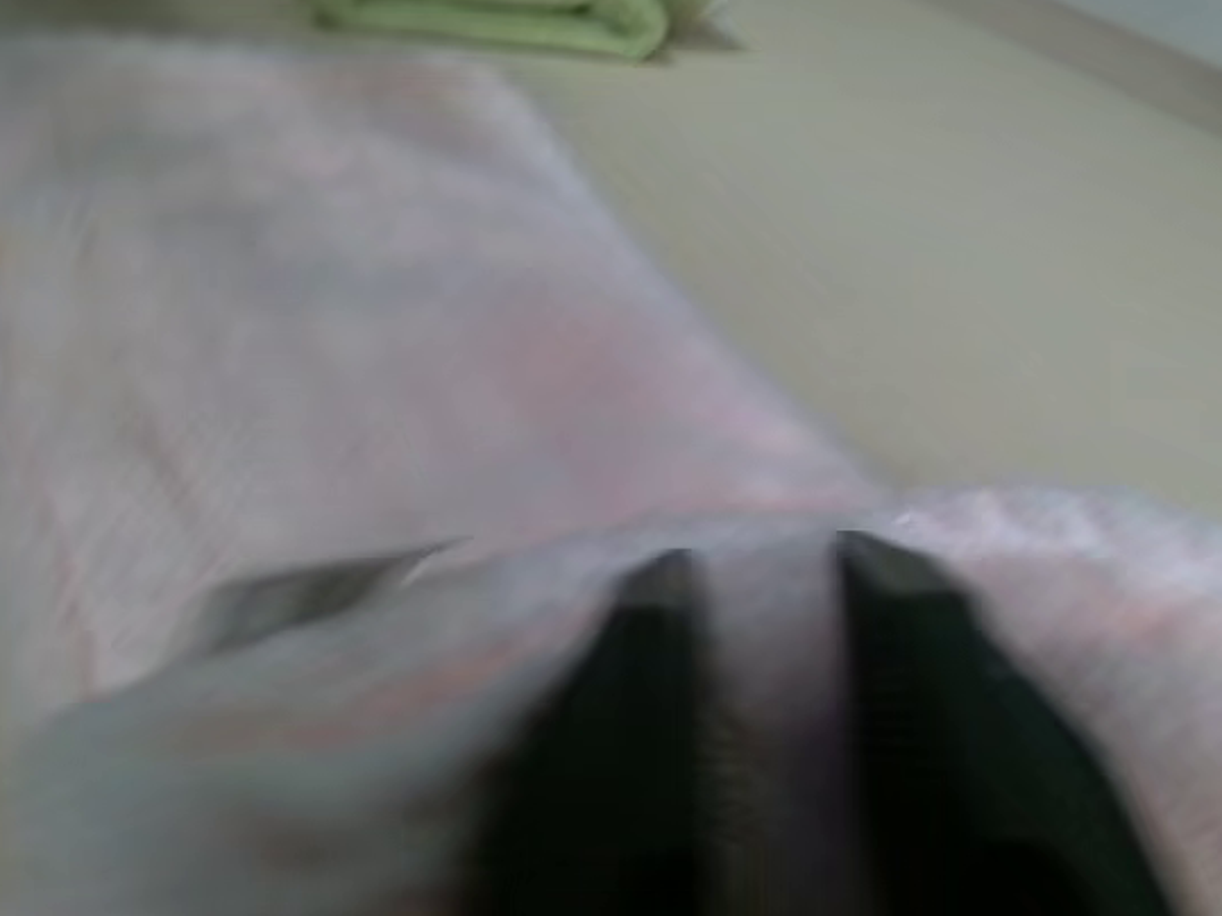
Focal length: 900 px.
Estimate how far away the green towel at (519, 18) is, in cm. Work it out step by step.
Physical size ~ 13.8 cm
Edge pixels: (316, 18), (692, 18)
Size in pixels = 692 - 316 = 376 px
Distance from the camera = focal length * physical size / size in pixels = 900 * 13.8 / 376 = 33.0 cm
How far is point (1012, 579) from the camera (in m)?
0.101
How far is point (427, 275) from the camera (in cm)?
16.5
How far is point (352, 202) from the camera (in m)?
0.177
